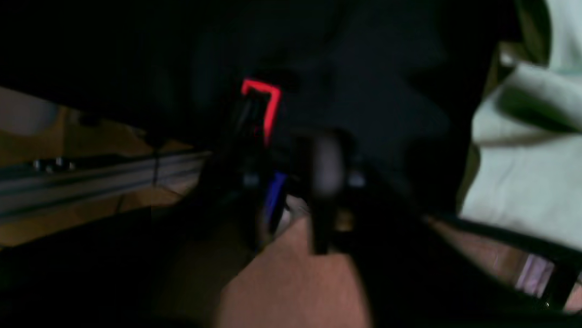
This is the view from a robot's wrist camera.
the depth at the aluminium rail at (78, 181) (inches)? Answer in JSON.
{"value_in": 18.7}
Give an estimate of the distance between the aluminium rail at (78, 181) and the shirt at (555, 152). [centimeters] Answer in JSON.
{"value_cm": 57.7}
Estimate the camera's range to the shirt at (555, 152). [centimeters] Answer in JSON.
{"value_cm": 14.2}
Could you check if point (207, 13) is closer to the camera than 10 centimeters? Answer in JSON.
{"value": false}
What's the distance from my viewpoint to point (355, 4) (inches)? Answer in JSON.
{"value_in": 7.7}
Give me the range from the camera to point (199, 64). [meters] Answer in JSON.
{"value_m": 0.262}
